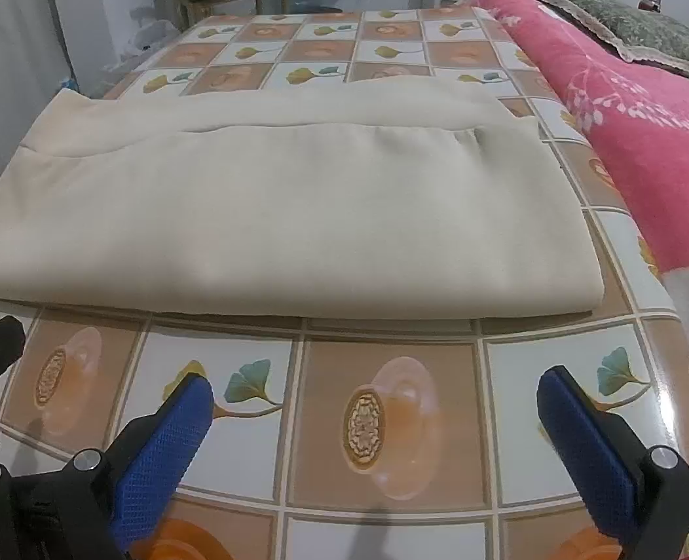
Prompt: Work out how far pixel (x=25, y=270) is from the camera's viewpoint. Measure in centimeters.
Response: 22.0 cm

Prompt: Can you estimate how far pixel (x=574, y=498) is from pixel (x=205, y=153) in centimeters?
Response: 30.1 cm

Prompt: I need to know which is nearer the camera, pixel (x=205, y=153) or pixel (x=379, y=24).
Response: Pixel (x=205, y=153)

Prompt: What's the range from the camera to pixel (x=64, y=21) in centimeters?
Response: 124.6 cm

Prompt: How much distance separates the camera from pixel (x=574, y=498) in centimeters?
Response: 15.1 cm

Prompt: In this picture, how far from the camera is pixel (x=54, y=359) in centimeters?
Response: 21.3 cm

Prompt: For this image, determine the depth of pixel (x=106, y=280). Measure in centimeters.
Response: 21.0 cm

